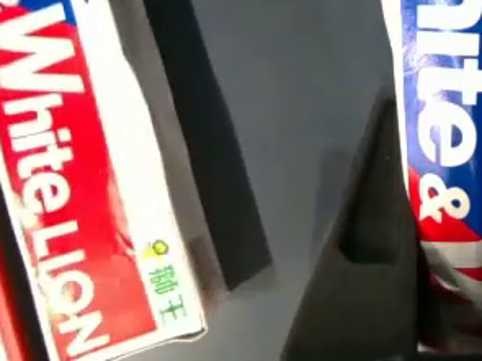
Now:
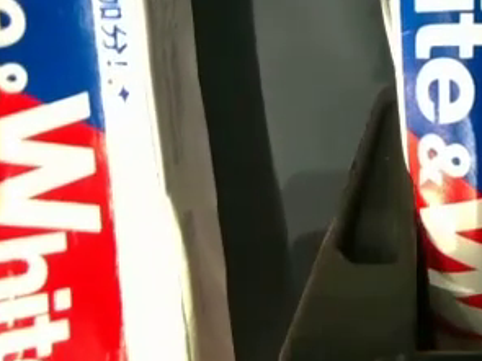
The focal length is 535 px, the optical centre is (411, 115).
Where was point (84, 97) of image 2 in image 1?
[59, 5]
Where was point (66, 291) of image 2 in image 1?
[66, 130]
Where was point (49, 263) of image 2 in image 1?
[52, 113]
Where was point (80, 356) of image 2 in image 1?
[82, 171]
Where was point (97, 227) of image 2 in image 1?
[81, 90]
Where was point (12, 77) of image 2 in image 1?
out of view
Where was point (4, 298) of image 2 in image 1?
[25, 135]
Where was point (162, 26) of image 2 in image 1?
out of view
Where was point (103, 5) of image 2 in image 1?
out of view
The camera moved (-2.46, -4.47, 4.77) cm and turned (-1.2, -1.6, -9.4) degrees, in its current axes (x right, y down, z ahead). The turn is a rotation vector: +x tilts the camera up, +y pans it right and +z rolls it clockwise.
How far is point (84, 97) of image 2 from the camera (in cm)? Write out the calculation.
Same point in image 1: (59, 5)
Lens distortion: small
With the camera's turn undone = (59, 5) rotated by (1.2, 1.6, 9.4) degrees = (101, -59)
Disparity in y = -59 − 97 = -156 px
Pixels from centre = -59 − 115 = -174 px
Depth = (focal length × move down − pixels from centre × move ahead) / disparity = (535 × (-4.47) − (-174) × 4.77) / (-156) = (-2391.45 − (-829.98)) / (-156) = -1561.47 / (-156) = 10.0 cm
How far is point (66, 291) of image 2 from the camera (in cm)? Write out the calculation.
Same point in image 1: (66, 130)
Lens distortion: small
With the camera's turn undone = (66, 130) rotated by (1.2, 1.6, 9.4) degrees = (90, 64)
Disparity in y = 64 − 291 = -227 px
Pixels from centre = 64 − 115 = -51 px
Depth = (focal length × move down − pixels from centre × move ahead) / disparity = (535 × (-4.47) − (-51) × 4.77) / (-227) = (-2391.45 − (-243.27)) / (-227) = -2148.18 / (-227) = 9.5 cm
